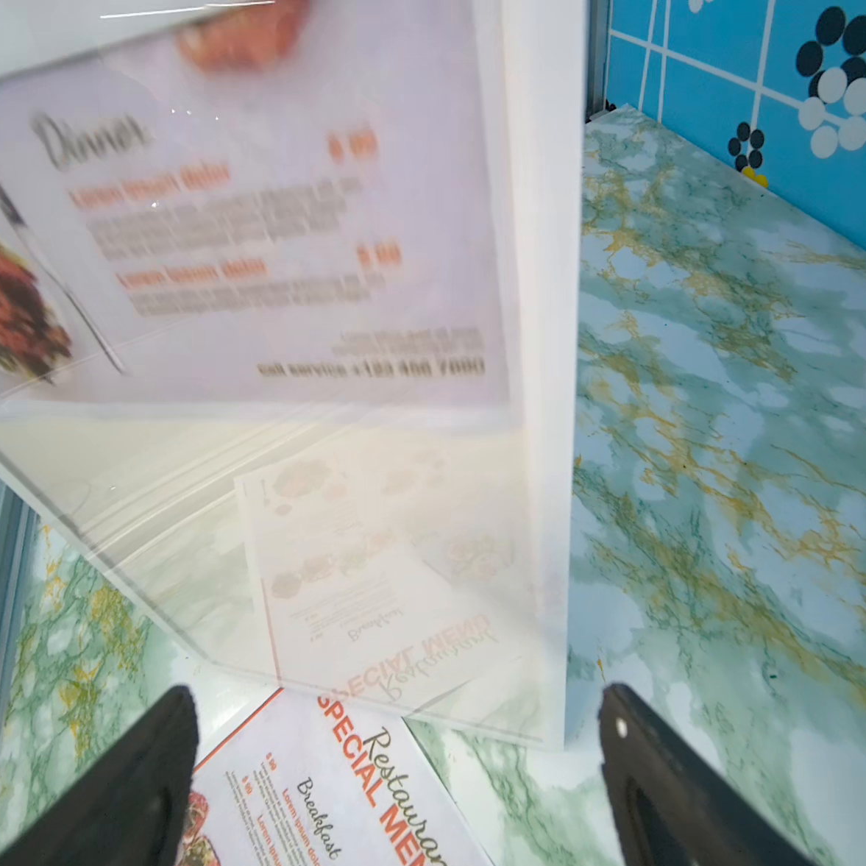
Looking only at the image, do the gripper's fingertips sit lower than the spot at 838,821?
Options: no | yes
no
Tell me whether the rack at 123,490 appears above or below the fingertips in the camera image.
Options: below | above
above
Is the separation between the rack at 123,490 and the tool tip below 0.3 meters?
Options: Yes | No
Yes
